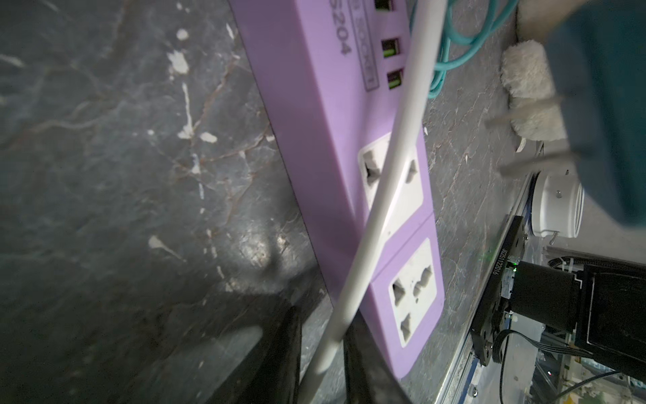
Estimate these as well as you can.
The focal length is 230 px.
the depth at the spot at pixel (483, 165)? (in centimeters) 23.6 cm
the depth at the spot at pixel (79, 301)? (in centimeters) 5.5 cm
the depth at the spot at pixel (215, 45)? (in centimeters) 7.0 cm
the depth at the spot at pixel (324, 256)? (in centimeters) 9.6 cm
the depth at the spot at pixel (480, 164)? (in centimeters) 23.1 cm
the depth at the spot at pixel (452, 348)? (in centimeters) 21.9 cm
